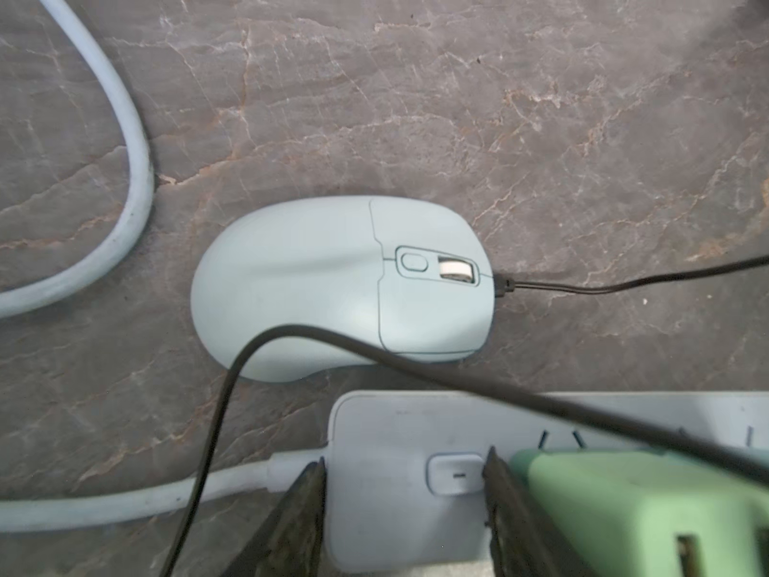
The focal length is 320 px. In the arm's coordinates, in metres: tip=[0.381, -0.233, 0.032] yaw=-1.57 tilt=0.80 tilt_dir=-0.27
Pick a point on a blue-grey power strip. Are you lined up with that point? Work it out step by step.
Blue-grey power strip: at (384, 499)
Going straight down, the gripper lands at: (404, 473)
Offset right in the image ≈ -0.007 m
Offset up in the image ≈ -0.004 m
Image right, in the arm's axes = (cos(yaw), sin(yaw)) = (cos(-1.57), sin(-1.57)) = (0.001, -1.000)
Image up, in the arm's axes = (-sin(yaw), cos(yaw)) = (1.000, 0.001)
Move = offset right × image right + offset up × image up = -0.007 × (0.001, -1.000) + (-0.004) × (1.000, 0.001) = (-0.004, 0.007) m
Goal = tip + move = (0.381, -0.233) + (-0.004, 0.007) = (0.377, -0.226) m
Length of the move = √((-0.004)² + 0.007²) = 0.008 m
Lined up (within 0.02 m)? 0.008 < 0.02, so yes
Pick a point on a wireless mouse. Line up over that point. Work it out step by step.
Wireless mouse: at (339, 284)
Going straight down, the gripper lands at: (404, 473)
Offset right in the image ≈ -0.022 m
Offset up in the image ≈ 0.050 m
Image right, in the arm's axes = (cos(yaw), sin(yaw)) = (cos(-1.57), sin(-1.57)) = (0.001, -1.000)
Image up, in the arm's axes = (-sin(yaw), cos(yaw)) = (1.000, 0.001)
Move = offset right × image right + offset up × image up = -0.022 × (0.001, -1.000) + 0.050 × (1.000, 0.001) = (0.050, 0.022) m
Goal = tip + move = (0.381, -0.233) + (0.050, 0.022) = (0.431, -0.211) m
Length of the move = √(0.050² + 0.022²) = 0.055 m
Lined up before the move (within 0.02 m)? 0.055 ≥ 0.02, so no
